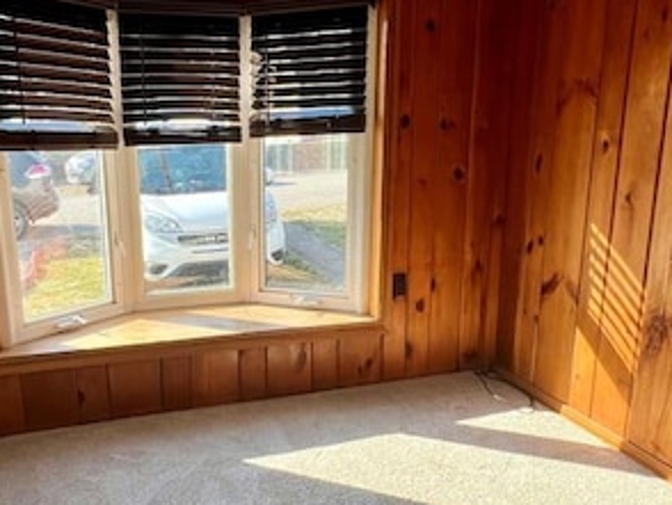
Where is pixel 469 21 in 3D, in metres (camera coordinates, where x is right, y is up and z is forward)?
(0.56, 0.99, 2.76)

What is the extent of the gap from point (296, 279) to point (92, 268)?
95cm

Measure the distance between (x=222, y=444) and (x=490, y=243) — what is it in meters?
1.53

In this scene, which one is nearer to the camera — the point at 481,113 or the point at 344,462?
the point at 344,462

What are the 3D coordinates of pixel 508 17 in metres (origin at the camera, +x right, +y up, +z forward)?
(0.73, 1.02, 2.79)

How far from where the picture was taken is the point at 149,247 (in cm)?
283

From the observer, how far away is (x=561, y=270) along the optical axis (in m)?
2.66

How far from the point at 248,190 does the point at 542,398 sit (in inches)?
63.1

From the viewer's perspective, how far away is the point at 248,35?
2731 millimetres

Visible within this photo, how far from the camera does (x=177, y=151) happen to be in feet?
9.08

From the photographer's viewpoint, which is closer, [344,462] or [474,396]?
[344,462]

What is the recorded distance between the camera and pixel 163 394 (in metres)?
2.60

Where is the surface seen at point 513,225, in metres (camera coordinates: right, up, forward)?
(0.79, 0.12, 2.91)

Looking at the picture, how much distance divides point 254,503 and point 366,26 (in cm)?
194

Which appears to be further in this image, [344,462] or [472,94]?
[472,94]

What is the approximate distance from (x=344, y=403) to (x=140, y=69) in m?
1.68

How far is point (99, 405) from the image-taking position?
250 centimetres

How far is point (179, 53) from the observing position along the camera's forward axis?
263cm

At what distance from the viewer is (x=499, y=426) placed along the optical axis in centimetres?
258

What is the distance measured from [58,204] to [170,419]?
101 cm

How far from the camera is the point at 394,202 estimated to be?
110 inches
